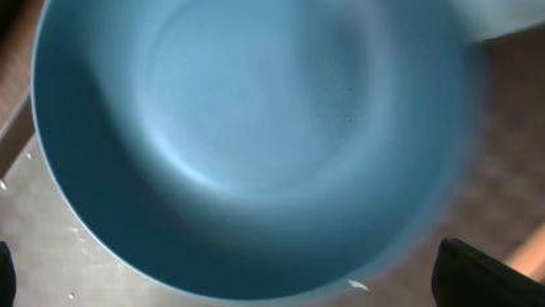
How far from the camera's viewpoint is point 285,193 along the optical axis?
9.94 inches

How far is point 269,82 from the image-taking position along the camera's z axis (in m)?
0.239

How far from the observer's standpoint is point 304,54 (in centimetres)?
23.5

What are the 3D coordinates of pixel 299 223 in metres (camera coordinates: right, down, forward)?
(0.014, 0.039, 0.247)

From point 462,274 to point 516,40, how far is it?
0.187 metres

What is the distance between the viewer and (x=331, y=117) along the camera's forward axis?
0.797ft

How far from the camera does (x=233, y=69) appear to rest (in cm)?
23.7

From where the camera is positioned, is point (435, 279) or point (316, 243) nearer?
point (435, 279)

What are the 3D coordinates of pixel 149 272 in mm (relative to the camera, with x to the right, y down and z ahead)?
(-60, 58, 208)

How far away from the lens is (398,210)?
0.219 meters

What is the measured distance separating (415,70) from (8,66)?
23.2 cm

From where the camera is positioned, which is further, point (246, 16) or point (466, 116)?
point (246, 16)

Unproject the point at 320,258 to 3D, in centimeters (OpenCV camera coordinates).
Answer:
(2.4, 5.4, 22.8)

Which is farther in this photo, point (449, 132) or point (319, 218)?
point (319, 218)

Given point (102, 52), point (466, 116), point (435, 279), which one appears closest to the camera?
point (435, 279)

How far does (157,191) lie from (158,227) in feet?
0.072

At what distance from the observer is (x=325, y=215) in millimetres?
245

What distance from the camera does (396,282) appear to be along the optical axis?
263mm

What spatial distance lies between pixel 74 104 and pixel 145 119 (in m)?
0.041

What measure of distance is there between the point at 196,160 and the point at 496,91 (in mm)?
168

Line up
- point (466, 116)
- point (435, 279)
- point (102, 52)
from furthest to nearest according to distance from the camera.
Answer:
point (102, 52) → point (466, 116) → point (435, 279)

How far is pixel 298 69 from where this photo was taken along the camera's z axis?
237mm

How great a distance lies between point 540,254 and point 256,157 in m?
0.162
